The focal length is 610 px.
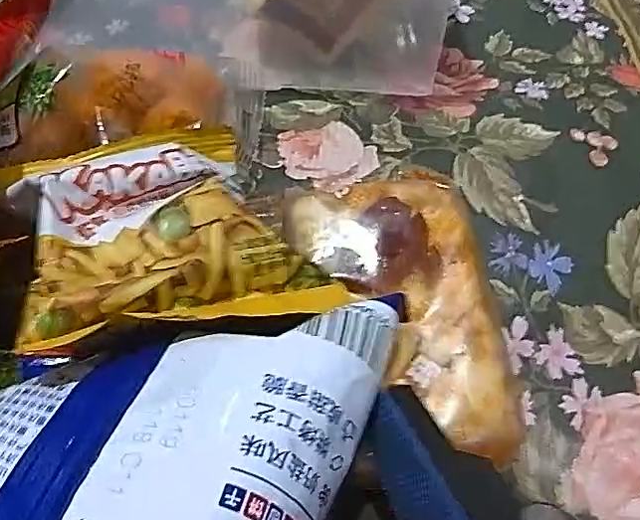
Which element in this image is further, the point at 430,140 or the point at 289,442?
the point at 430,140

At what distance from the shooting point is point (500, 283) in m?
0.17

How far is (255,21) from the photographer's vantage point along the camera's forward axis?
7.80 inches

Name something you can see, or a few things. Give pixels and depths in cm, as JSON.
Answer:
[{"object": "wrapped pastry", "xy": [430, 298], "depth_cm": 14.2}, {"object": "yellow noodle snack bag", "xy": [151, 239], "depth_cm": 11.8}]

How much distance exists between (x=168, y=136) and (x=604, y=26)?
219 mm

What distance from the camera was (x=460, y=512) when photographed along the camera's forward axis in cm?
7.7

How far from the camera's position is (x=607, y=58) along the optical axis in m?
0.24

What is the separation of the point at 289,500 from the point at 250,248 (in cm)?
5.1

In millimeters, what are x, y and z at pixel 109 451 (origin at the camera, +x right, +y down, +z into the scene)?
(-30, 29, 85)

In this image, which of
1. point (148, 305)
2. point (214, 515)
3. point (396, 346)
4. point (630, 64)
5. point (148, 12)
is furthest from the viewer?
point (630, 64)

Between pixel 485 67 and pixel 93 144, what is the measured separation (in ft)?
0.53

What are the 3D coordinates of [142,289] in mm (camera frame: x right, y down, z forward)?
(-32, 5, 108)

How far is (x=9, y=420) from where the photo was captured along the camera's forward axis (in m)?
0.09

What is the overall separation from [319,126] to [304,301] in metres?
0.11

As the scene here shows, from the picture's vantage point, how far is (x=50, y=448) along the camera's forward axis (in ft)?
0.28

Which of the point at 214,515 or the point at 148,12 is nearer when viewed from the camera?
the point at 214,515

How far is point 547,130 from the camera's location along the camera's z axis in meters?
0.21

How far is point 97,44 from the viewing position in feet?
0.68
